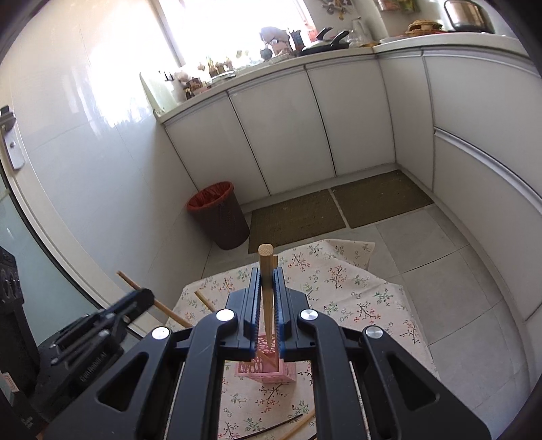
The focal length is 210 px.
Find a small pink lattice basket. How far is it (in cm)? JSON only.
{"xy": [245, 369], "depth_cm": 26.9}
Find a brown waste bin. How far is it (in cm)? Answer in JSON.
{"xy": [215, 208], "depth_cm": 95.3}
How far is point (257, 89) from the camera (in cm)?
86.5
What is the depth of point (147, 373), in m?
0.04
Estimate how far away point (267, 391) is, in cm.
29.8
